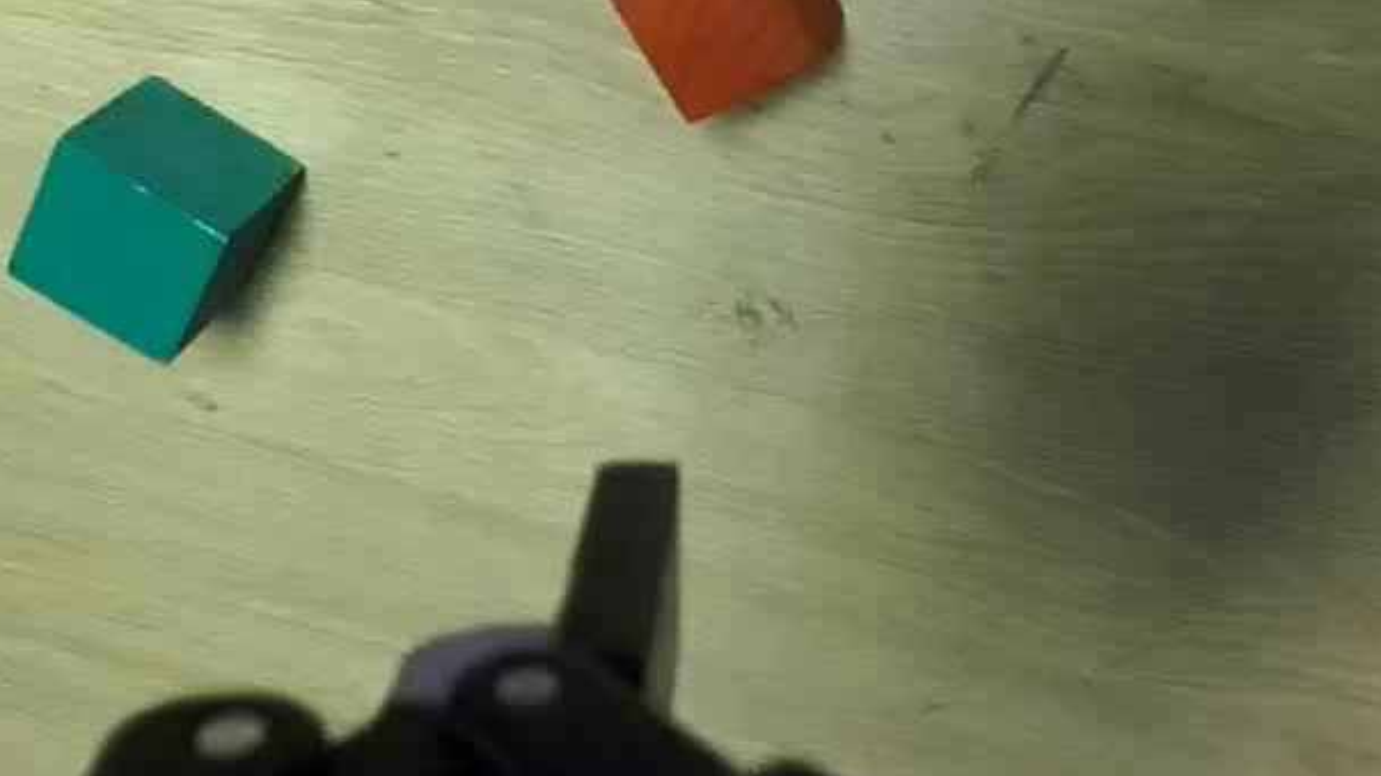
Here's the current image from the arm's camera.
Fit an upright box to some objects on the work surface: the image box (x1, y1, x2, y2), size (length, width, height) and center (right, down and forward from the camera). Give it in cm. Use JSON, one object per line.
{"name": "green cube", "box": [9, 78, 305, 362], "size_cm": [5.7, 5.4, 4.6], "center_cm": [-14.4, -5.0, 47.7]}

